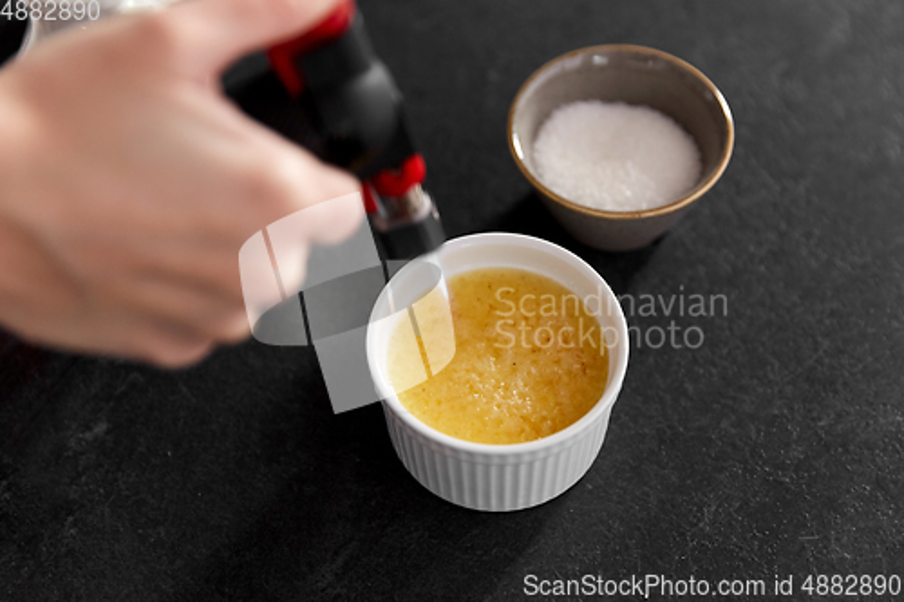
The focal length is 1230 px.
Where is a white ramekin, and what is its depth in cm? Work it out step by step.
Position in the image: (501, 461)
Edges: (476, 508), (534, 241)
Apparent size = sqrt((534 - 476)^2 + (508 - 241)^2) = 273 px
True size: about 9.3 cm
Distance = focal length * true size / apparent size = 1230 * 9.3 / 273 = 41.9 cm
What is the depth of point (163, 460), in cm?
45.4
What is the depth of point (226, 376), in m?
0.474
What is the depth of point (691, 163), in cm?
49.4
